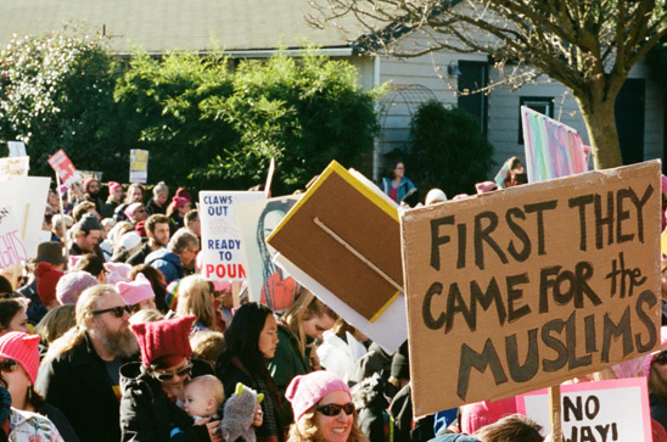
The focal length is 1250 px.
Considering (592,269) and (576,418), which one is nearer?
(592,269)

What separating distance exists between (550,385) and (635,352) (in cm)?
50

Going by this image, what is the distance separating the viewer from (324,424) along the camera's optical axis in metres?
4.86

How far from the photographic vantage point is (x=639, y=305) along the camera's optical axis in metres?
4.19

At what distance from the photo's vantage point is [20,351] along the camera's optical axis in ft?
19.6

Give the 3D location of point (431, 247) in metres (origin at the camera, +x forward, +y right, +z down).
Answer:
(3.75, 0.29, 0.08)

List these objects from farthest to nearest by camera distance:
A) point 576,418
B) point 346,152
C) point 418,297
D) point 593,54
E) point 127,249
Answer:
point 346,152 → point 593,54 → point 127,249 → point 576,418 → point 418,297

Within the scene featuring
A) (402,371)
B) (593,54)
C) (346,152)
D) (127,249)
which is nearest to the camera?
(402,371)

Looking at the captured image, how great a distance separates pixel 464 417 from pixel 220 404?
3.43ft

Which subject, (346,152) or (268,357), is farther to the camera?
(346,152)

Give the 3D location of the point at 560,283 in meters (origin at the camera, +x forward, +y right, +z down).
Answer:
(4.04, 0.73, 0.20)

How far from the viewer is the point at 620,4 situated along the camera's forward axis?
1630 cm

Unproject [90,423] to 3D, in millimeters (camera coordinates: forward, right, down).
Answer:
(6046, -1178, 980)

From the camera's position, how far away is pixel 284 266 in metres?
5.83

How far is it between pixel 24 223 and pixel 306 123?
11.7 m

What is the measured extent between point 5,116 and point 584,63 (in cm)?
1627

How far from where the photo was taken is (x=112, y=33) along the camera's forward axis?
31.0m

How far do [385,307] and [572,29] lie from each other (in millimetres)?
10937

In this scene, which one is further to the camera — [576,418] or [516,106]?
[516,106]

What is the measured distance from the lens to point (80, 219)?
12.4 m

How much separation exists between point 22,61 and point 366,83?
8.32 meters

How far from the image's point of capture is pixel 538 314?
3967mm

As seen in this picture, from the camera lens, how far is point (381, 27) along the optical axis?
982 inches
